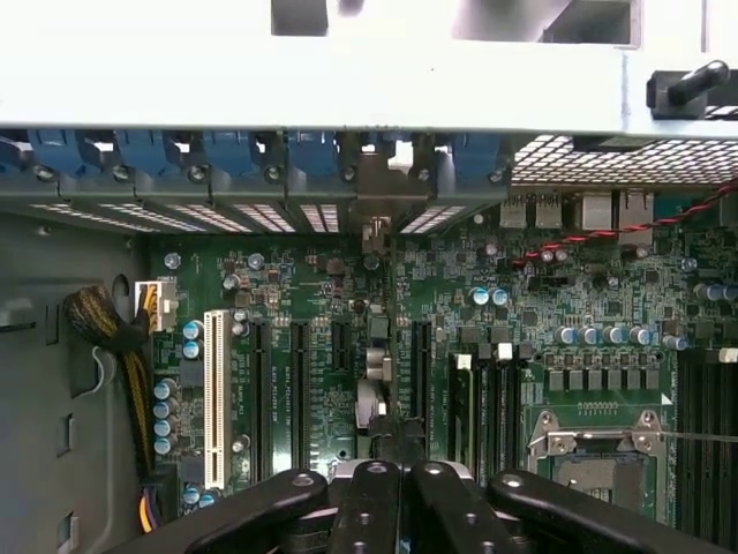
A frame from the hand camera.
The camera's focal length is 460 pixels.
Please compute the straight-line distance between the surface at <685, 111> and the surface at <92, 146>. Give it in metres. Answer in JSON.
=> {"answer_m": 0.134}
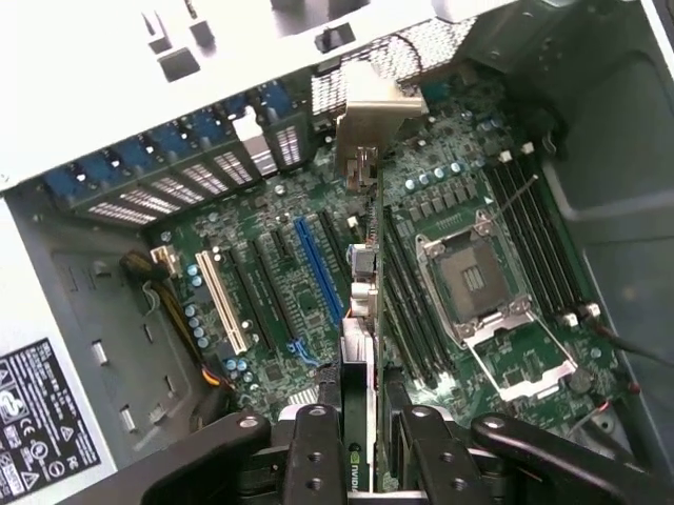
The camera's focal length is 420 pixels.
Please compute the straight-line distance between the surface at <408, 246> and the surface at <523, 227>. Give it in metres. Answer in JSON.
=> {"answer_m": 0.099}
